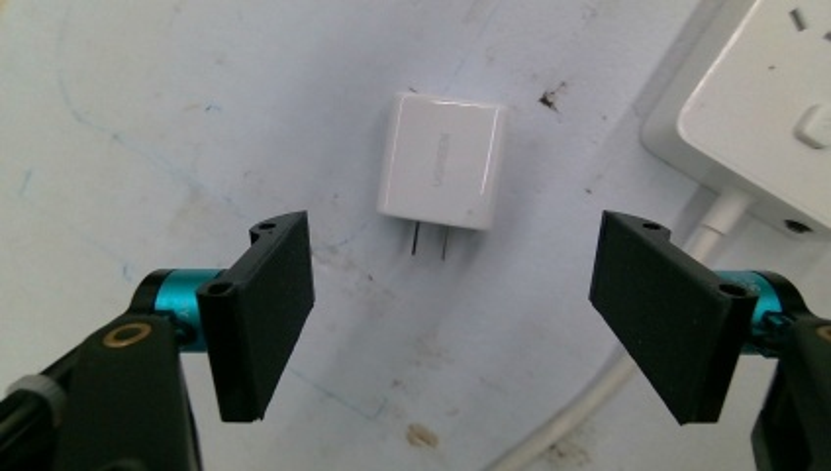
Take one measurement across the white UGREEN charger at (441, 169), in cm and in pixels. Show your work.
Physical size ≈ 4.8 cm
Endpoints: (434, 223), (451, 98)
Apparent size = √((451 - 434)² + (223 - 98)²) = 126 px
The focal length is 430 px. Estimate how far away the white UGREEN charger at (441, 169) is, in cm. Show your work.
Distance = focal length × physical size / apparent size = 430 × 4.8 / 126 = 16.4 cm
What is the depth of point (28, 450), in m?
0.057
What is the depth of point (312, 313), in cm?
20.2
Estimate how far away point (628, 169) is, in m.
0.182
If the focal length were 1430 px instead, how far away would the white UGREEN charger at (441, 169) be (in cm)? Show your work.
Distance = focal length × physical size / apparent size = 1430 × 4.8 / 126 = 54.5 cm
